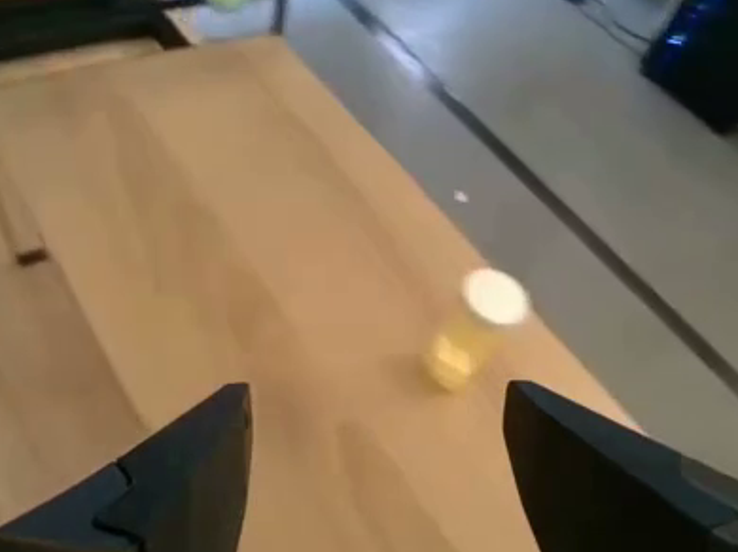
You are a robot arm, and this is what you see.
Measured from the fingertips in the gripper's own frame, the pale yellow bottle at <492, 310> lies 2.0 inches right, 1.2 inches down and 4.8 inches forward.
